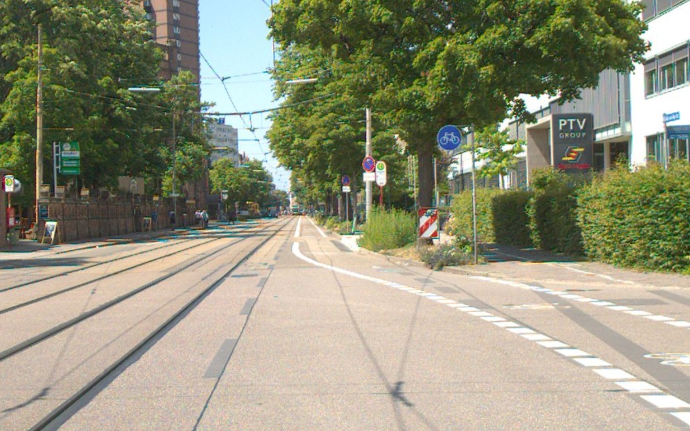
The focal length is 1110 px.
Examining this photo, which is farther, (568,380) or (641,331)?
(641,331)

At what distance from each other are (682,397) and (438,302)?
28.4 feet

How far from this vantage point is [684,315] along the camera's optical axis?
14586mm

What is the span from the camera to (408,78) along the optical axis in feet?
96.5

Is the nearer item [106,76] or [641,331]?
[641,331]

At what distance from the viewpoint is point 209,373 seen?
1040 centimetres

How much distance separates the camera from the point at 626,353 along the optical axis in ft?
36.6

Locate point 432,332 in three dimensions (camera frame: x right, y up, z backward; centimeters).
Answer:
(104, -133, -1326)

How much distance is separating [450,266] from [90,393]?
1800cm

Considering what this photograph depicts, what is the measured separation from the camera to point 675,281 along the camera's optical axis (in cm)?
2001

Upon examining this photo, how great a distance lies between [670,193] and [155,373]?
13754 mm

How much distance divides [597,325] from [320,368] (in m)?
4.53

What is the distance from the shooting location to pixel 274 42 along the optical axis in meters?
36.1

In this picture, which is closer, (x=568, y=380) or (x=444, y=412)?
(x=444, y=412)

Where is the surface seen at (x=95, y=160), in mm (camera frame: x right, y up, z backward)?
(-17111, 3620, -74905)

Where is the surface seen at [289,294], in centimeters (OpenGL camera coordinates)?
(-99, -135, -1973)

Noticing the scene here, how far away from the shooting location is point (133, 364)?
36.7ft

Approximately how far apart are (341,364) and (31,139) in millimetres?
52041

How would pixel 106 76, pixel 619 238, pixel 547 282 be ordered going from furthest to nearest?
1. pixel 106 76
2. pixel 619 238
3. pixel 547 282

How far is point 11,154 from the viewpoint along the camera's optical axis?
60948 mm

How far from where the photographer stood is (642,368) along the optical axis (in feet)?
33.2

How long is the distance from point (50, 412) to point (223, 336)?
193 inches

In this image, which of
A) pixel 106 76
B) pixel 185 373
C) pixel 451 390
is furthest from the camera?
pixel 106 76
